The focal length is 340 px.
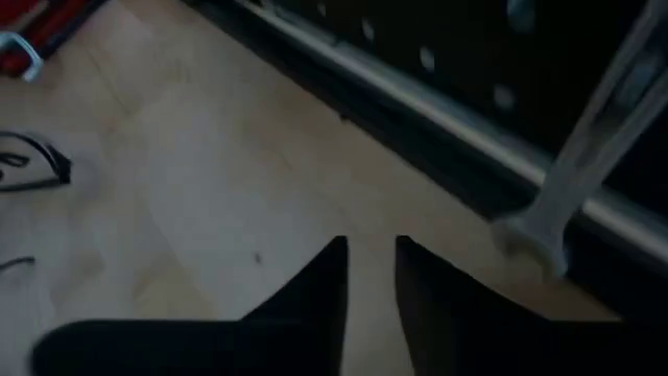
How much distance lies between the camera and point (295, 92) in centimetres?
22.3

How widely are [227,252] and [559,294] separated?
0.529 ft

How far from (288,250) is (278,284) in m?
0.018

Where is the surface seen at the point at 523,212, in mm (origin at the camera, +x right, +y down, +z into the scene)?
(62, 8, 112)

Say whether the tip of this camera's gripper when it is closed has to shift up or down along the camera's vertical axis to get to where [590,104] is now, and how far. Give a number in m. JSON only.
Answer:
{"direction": "up", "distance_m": 0.037}

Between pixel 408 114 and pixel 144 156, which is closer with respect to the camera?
pixel 408 114

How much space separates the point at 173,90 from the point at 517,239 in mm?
264

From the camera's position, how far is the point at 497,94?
111 millimetres

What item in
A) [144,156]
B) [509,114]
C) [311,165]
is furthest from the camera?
[144,156]

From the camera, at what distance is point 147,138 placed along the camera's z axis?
257 mm

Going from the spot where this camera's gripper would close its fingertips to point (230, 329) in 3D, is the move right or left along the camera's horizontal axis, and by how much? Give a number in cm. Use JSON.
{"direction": "left", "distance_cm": 2.1}

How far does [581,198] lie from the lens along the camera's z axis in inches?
3.59

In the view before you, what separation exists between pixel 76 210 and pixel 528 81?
298 millimetres

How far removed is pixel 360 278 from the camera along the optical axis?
160mm

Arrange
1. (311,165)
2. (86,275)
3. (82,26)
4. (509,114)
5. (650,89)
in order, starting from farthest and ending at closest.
(82,26) > (86,275) > (311,165) > (509,114) > (650,89)

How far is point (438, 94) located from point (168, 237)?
0.177 metres

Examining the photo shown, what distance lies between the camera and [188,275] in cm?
19.4

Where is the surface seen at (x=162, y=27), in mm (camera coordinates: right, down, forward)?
(-164, -152, 316)

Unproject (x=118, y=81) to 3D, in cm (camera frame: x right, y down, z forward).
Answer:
(-19.7, -9.7, 30.3)

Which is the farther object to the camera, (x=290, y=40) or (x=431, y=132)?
(x=290, y=40)

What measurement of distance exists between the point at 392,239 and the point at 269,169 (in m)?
0.087

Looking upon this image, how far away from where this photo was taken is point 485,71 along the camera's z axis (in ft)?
0.353

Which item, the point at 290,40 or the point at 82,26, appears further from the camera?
the point at 82,26

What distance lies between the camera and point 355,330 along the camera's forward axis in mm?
152

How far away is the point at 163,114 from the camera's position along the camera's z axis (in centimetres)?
26.2

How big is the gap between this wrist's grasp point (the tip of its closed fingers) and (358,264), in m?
0.057

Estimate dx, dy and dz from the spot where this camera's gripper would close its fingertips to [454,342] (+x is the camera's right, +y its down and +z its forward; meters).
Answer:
(0.011, 0.009, -0.049)
